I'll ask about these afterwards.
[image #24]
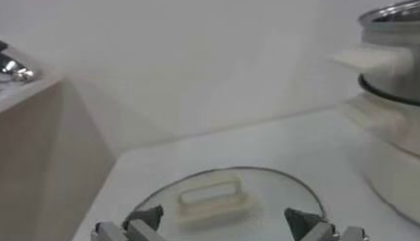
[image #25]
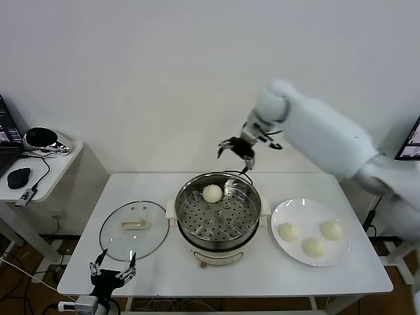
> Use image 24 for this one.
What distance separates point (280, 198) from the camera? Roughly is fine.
0.43m
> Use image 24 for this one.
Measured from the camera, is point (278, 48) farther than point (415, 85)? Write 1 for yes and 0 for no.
1
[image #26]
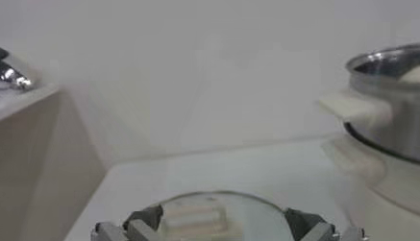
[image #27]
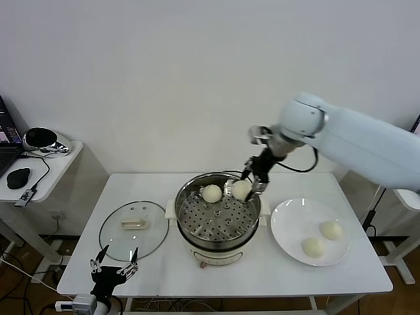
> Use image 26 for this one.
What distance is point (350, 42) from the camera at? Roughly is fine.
0.65m
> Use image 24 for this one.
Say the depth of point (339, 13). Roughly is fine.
0.64m
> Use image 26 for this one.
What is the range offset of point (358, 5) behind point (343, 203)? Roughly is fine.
0.16m
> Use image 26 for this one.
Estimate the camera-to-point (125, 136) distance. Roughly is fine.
0.72m
